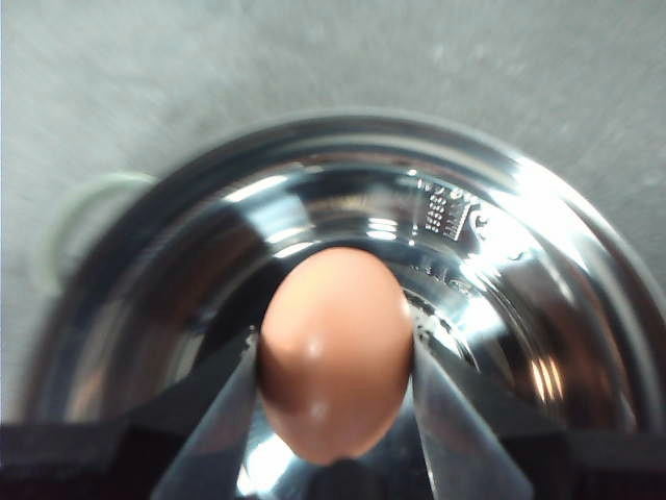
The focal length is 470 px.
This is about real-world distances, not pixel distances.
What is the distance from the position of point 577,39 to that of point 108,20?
39.1 cm

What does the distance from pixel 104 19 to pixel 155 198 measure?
323mm

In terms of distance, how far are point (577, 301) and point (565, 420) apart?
0.05 meters

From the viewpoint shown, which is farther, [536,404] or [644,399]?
[536,404]

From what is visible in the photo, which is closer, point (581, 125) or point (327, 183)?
point (327, 183)

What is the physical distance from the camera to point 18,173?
0.37 meters

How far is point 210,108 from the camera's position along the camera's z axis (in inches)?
14.70

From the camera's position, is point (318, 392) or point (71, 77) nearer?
point (318, 392)

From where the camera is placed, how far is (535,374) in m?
0.20

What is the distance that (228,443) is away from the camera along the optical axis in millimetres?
100

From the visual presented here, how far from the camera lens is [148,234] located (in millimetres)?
191

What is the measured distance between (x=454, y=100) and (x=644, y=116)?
5.15 inches

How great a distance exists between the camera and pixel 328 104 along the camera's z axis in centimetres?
36.3

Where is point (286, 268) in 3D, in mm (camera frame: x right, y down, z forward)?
(-27, 10, 232)

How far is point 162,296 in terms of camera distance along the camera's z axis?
205mm

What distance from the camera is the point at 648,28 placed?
0.35 m

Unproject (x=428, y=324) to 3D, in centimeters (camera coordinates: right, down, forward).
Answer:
(4.3, 3.8, 23.2)

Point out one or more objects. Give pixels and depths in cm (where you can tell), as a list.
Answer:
- egg [335,353]: 11.0 cm
- pot [500,314]
